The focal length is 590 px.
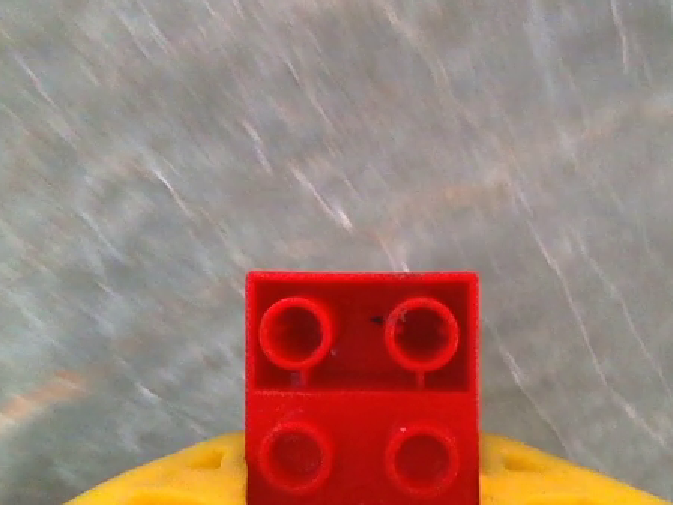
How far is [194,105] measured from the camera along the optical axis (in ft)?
0.480

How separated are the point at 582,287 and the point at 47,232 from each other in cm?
12.9

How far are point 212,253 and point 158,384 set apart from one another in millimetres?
34

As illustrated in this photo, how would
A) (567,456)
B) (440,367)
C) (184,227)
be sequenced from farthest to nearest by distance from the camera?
(184,227) > (567,456) > (440,367)

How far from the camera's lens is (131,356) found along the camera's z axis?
0.144 metres

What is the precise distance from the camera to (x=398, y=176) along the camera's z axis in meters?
0.135

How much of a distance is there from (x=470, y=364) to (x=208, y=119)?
0.320 ft

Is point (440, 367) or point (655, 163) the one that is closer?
point (440, 367)

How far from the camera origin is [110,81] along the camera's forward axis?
0.497ft

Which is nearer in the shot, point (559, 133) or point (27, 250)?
point (559, 133)

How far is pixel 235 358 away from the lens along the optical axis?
0.456ft

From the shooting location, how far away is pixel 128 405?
143mm

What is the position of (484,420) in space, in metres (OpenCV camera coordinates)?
(0.032, 0.036, 0.126)

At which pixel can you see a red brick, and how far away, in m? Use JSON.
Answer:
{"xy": [362, 438], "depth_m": 0.074}

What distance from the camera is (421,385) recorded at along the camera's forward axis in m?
0.076

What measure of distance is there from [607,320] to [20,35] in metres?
0.163

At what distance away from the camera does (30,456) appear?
147 mm

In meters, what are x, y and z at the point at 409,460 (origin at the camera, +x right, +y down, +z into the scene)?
(0.009, 0.026, 0.074)
